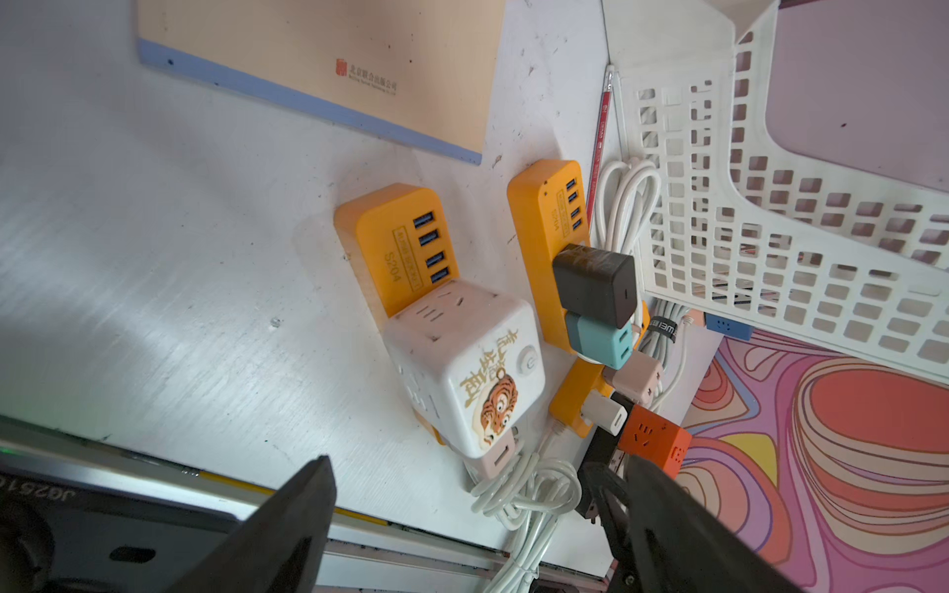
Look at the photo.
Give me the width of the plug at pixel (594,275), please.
About 2.3 inches.
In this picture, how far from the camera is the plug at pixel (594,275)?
About 9.1 inches.
